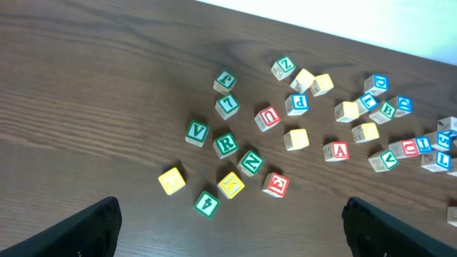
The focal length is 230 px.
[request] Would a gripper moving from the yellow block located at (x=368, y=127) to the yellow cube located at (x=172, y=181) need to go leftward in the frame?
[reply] yes
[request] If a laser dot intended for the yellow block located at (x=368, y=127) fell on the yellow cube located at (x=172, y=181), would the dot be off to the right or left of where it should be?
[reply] left
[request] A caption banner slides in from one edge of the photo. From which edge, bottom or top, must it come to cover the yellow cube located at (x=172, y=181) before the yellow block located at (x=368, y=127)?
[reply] bottom
